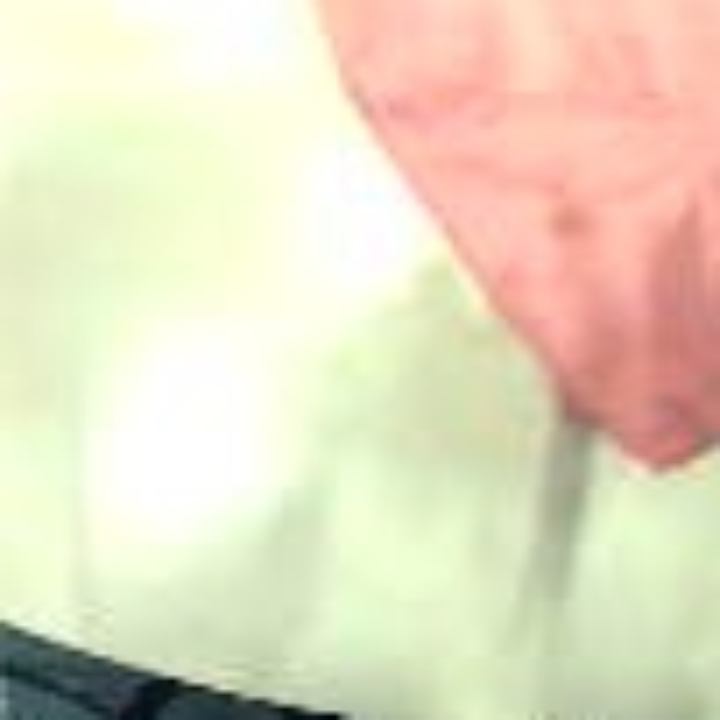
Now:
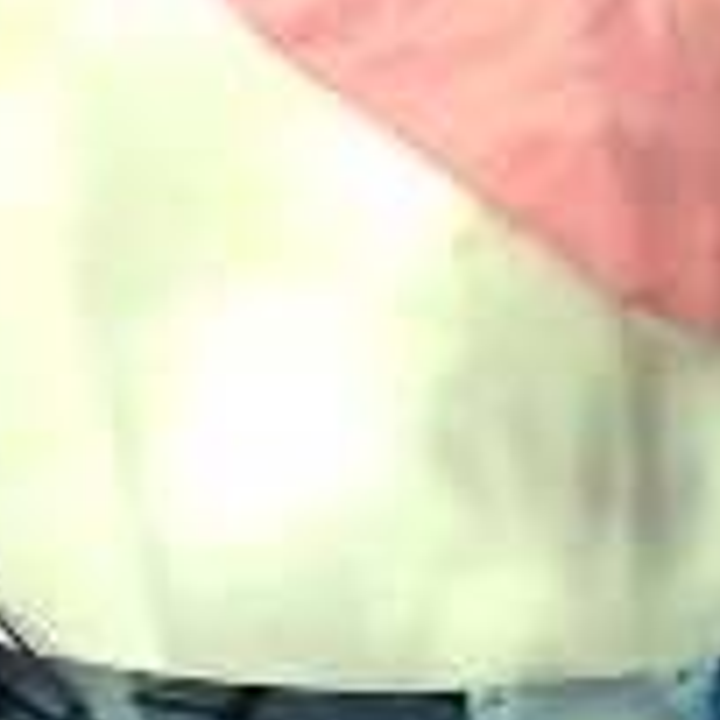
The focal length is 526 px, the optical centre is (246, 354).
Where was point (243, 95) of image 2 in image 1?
[317, 140]
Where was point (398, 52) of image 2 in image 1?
[463, 155]
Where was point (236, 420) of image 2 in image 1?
[217, 421]
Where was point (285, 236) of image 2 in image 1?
[315, 274]
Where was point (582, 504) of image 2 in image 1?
[492, 574]
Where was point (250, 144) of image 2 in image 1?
[309, 185]
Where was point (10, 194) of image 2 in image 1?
[63, 146]
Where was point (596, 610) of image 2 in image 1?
[483, 670]
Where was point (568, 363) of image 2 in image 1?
[518, 453]
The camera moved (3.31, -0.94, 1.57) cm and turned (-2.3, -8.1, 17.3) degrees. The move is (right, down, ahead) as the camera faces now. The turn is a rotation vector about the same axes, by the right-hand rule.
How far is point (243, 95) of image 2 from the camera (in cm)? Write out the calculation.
Same point in image 1: (317, 140)
Lens distortion: too large to triangulate
Estimated depth ≈ 20.5 cm
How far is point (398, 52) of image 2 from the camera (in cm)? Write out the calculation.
Same point in image 1: (463, 155)
Lens distortion: too large to triangulate
Estimated depth ≈ 17.2 cm
